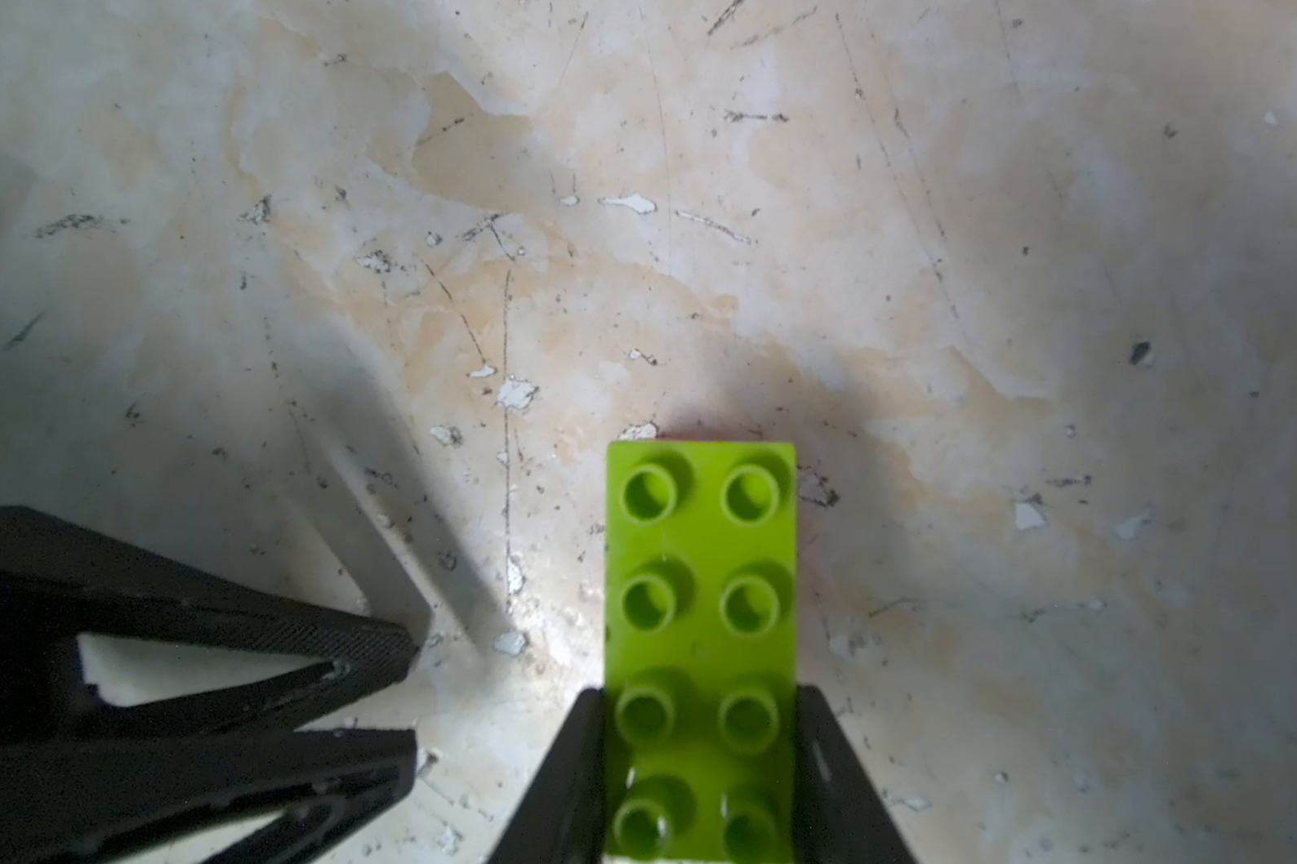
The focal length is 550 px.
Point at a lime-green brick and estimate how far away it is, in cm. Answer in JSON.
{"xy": [699, 501], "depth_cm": 8.3}
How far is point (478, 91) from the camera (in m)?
0.13
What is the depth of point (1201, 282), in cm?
11.9
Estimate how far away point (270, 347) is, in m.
0.13
